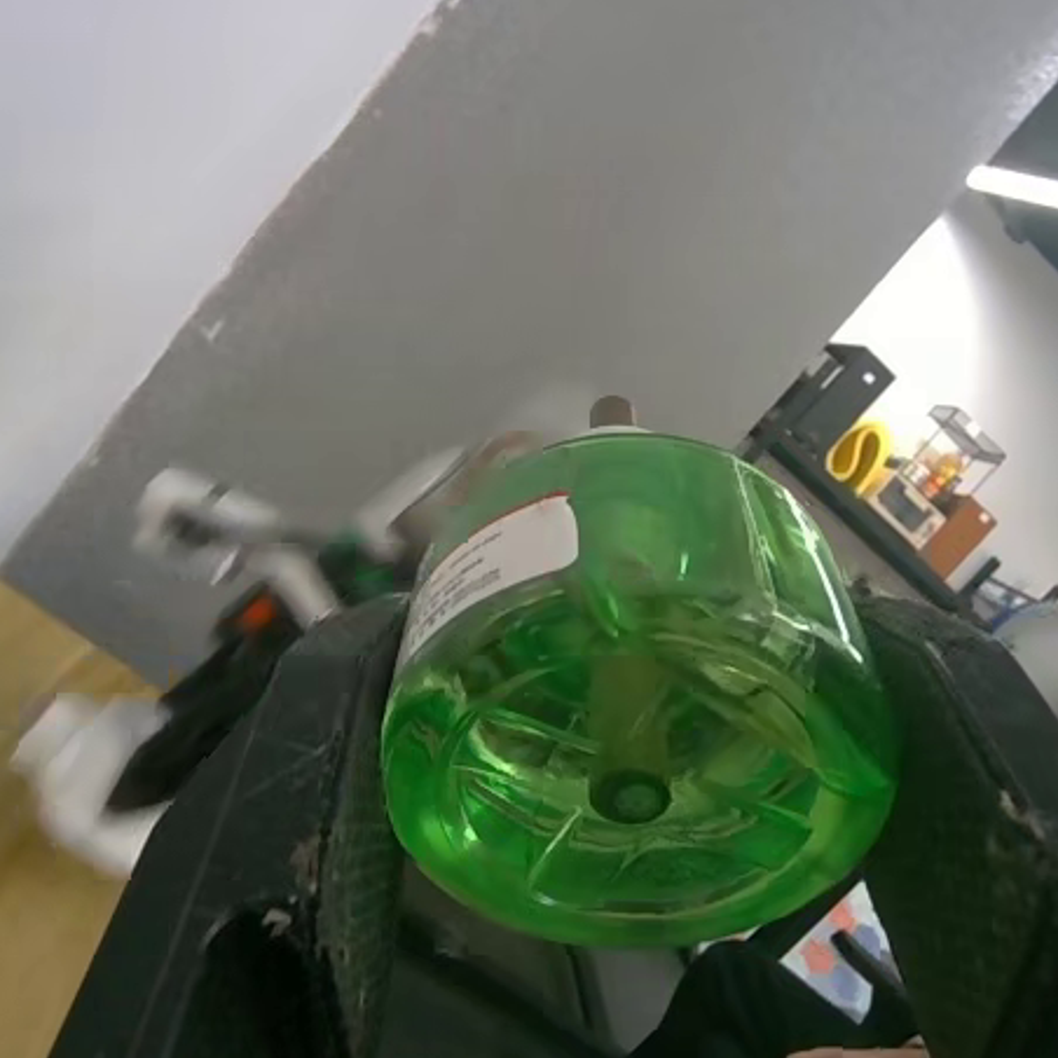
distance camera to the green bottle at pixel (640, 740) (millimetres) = 77
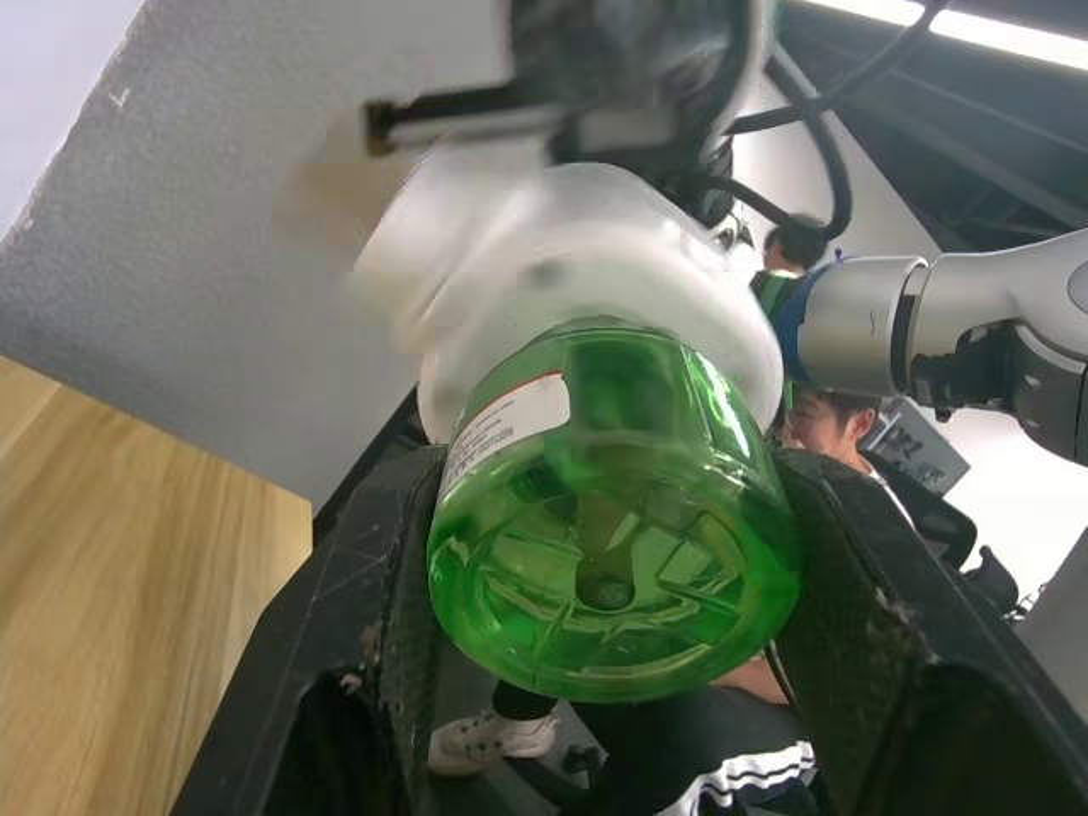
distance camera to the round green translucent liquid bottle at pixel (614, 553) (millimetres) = 76
